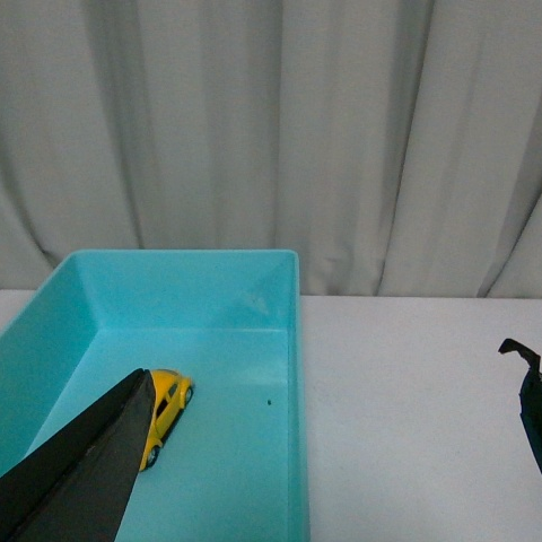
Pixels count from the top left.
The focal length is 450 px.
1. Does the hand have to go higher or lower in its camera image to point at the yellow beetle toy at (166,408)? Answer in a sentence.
Judging by the wrist camera, the tool tip reaches alignment with the yellow beetle toy at (166,408) by moving down.
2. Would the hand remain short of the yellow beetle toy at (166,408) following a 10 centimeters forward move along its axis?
yes
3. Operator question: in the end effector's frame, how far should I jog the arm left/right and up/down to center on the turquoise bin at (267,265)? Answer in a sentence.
The alignment correction needed for the turquoise bin at (267,265) in the gripper frame is 2.9 centimeters left and 14.6 centimeters down.
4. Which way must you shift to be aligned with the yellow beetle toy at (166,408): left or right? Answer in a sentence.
Relative to my fingers, the yellow beetle toy at (166,408) is on my left.
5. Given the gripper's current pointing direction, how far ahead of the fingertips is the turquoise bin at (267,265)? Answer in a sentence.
Along the tool axis, the turquoise bin at (267,265) sits beyond the tool tip by 31.9 centimeters.
